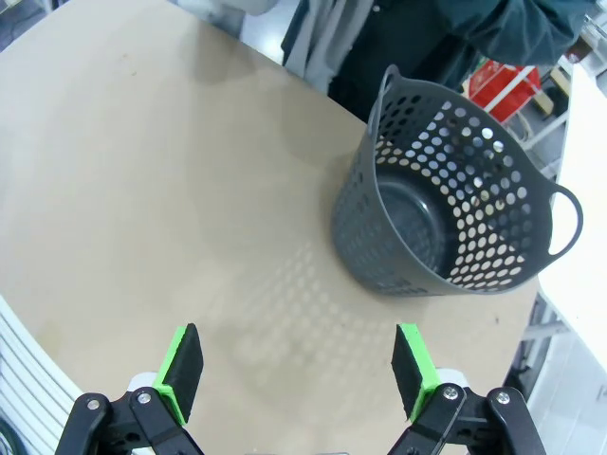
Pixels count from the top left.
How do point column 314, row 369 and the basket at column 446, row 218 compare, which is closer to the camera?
point column 314, row 369

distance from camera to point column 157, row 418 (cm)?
8.1

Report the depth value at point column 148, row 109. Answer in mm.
483

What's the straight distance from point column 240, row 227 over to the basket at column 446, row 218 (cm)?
31.0

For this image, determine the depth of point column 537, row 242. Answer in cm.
34.3

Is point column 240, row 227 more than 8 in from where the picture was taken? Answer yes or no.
Yes

